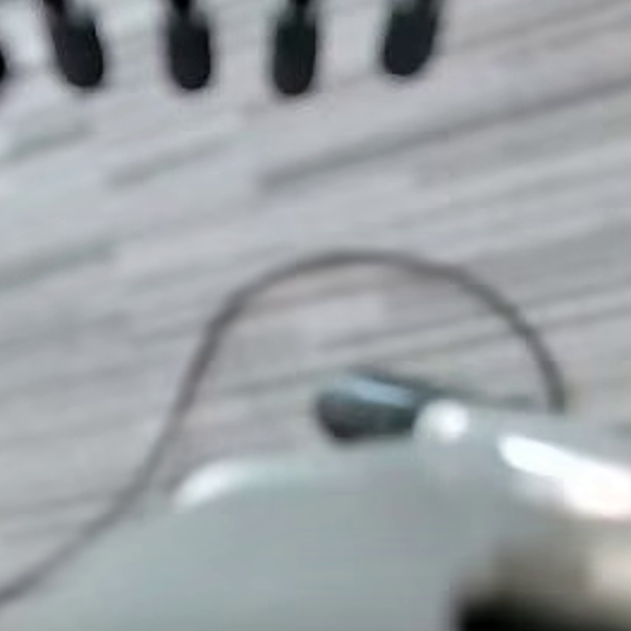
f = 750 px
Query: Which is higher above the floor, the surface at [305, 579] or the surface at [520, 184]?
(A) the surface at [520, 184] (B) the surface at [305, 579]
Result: (B) the surface at [305, 579]
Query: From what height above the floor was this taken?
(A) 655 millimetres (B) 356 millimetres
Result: (A) 655 millimetres
